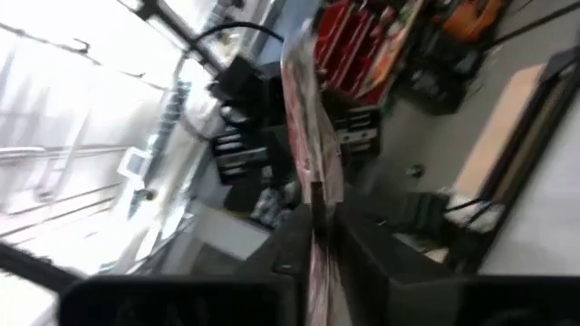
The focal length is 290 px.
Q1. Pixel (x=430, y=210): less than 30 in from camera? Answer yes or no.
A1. Yes.

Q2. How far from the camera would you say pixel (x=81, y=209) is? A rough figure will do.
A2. Around 339 cm.

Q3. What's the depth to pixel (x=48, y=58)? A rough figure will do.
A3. Around 220 cm.

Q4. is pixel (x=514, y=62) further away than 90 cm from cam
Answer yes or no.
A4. Yes.

